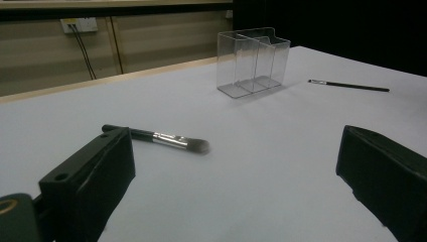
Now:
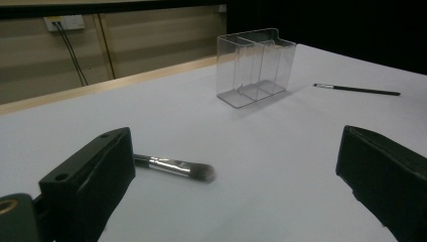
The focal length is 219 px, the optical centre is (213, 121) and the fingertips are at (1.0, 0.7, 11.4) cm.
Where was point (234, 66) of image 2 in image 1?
[232, 60]
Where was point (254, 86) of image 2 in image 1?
[251, 80]
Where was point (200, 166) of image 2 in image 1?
[197, 141]
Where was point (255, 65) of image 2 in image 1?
[251, 59]
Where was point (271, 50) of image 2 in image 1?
[266, 46]
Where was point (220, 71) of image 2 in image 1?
[219, 64]
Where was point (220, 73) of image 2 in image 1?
[219, 66]
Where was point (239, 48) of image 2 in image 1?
[237, 44]
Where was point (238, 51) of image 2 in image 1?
[236, 46]
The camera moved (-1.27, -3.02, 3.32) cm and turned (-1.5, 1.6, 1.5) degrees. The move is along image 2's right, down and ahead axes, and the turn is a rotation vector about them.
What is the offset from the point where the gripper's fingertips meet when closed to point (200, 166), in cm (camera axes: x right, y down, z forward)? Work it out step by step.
Same point in image 1: (197, 141)
Lens distortion: small
With the camera's turn undone = (197, 141) rotated by (1.5, -1.6, -1.5) degrees = (191, 136)
Parallax in y = 136 - 166 = -30 px
Pixels from centre = 136 - 121 = 15 px
Depth = (focal length * move down - pixels from centre * move ahead) / parallax = (219 * (-3.02) - 15 * 3.32) / (-30) = (-661.38 - 49.8) / (-30) = -711.18 / (-30) = 23.7 cm
Right of the camera = (x - centre x) * depth / focal length = (200 - 213) * 23.7 / 219 = -1.4 cm
Down from the camera = (y - centre y) * depth / focal length = (166 - 121) * 23.7 / 219 = 4.9 cm
From the fingertips = (right, down, depth) - fingertips = (-1.4, 4.9, 23.7) - (1.0, 0.7, 11.4) = (-2.4, 4.2, 12.3) cm
If I closed now, would that point be between the fingertips? no
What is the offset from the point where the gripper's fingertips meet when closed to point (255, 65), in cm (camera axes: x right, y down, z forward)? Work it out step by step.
Same point in image 1: (251, 59)
Lens distortion: small
With the camera's turn undone = (251, 59) rotated by (1.5, -1.6, -1.5) degrees = (243, 52)
Parallax in y = 52 - 65 = -13 px
Pixels from centre = 52 - 121 = -69 px
Depth = (focal length * move down - pixels from centre * move ahead) / parallax = (219 * (-3.02) - (-69) * 3.32) / (-13) = (-661.38 - (-229.08)) / (-13) = -432.3 / (-13) = 33.3 cm
Right of the camera = (x - centre x) * depth / focal length = (255 - 213) * 33.3 / 219 = 6.4 cm
Down from the camera = (y - centre y) * depth / focal length = (65 - 121) * 33.3 / 219 = -8.5 cm
From the fingertips = (right, down, depth) - fingertips = (6.4, -8.5, 33.3) - (1.0, 0.7, 11.4) = (5.4, -9.2, 21.9) cm
If I closed now, would that point be between the fingertips? no
